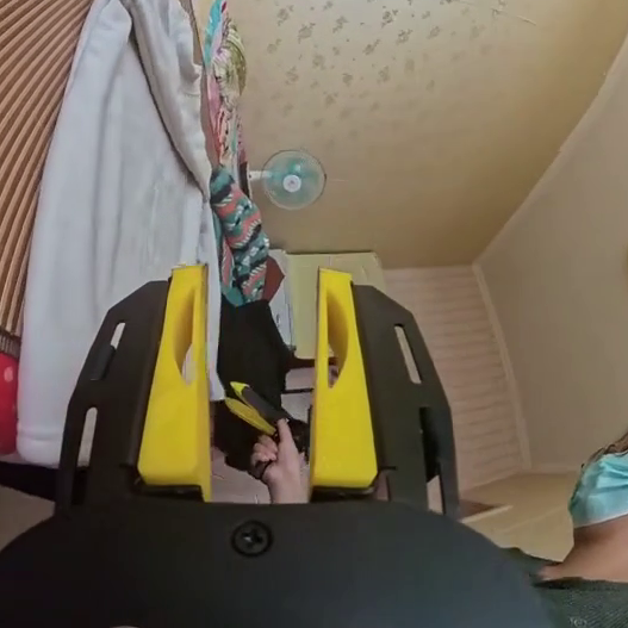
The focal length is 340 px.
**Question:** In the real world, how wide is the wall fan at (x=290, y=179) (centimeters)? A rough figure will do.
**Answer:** 42 centimeters

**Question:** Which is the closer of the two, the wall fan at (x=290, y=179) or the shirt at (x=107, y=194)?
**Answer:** the shirt

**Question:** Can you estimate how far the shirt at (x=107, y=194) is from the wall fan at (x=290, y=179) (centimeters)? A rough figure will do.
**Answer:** 189 centimeters

